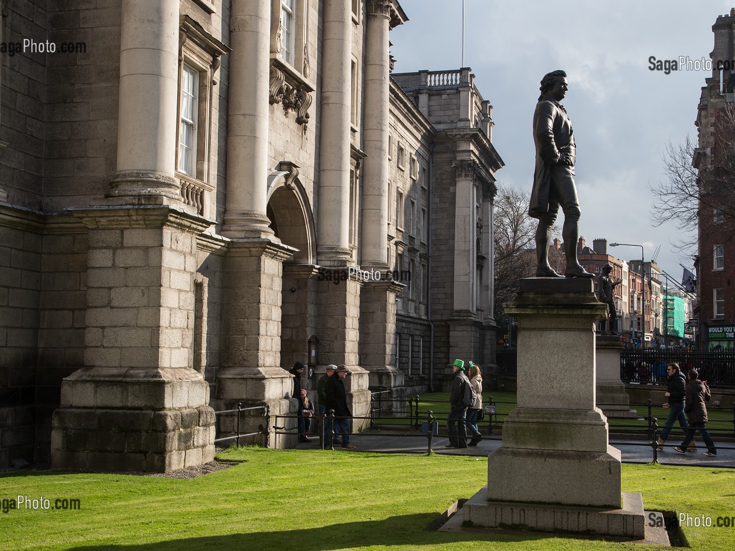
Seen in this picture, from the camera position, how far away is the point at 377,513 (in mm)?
10118

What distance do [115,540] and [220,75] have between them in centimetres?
1300

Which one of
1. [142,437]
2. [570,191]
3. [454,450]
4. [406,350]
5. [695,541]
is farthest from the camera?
[406,350]

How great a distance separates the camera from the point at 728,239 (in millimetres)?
42229

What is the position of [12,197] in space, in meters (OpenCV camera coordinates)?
(-6.17, -1.35, 14.98)

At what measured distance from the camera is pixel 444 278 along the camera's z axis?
5737 cm

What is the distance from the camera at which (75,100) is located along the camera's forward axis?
52.4 feet

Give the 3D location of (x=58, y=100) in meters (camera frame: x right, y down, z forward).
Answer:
(-5.75, -3.26, 16.04)

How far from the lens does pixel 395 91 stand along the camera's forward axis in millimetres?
45444

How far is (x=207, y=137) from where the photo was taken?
60.9 feet

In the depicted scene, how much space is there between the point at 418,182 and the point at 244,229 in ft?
117

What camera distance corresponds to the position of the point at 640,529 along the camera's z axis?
8.76 meters

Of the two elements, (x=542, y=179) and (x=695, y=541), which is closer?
(x=695, y=541)

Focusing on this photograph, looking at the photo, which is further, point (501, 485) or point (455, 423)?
point (455, 423)

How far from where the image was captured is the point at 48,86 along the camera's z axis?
52.7 feet

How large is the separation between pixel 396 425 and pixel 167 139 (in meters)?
13.8

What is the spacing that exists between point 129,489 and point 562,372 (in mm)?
6185

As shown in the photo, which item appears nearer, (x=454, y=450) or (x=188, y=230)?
(x=188, y=230)

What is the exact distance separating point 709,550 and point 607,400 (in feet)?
62.6

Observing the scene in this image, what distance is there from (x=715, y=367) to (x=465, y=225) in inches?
864

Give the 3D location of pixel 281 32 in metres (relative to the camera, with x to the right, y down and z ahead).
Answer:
(-2.31, -6.55, 23.26)

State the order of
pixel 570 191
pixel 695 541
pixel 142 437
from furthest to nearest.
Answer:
pixel 142 437, pixel 570 191, pixel 695 541

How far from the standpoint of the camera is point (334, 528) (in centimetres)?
916
